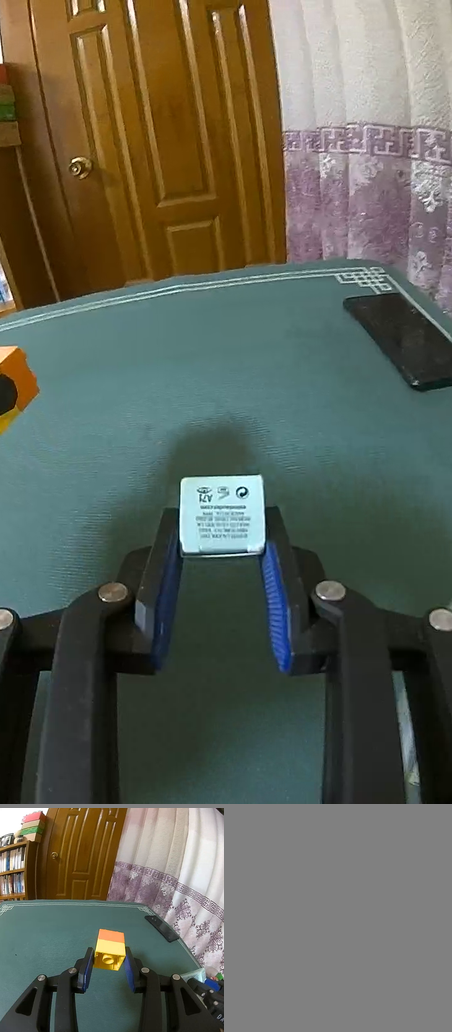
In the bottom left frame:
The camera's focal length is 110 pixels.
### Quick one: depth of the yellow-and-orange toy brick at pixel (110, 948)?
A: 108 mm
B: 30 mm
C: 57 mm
A

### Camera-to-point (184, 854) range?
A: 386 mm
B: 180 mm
A

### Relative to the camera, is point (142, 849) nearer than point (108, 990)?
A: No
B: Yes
A

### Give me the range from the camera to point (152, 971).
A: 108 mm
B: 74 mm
B

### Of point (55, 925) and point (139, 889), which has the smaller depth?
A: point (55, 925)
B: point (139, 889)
A

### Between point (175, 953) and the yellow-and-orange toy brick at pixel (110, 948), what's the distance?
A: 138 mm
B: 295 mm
B

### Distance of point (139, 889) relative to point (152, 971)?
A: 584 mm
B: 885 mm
A

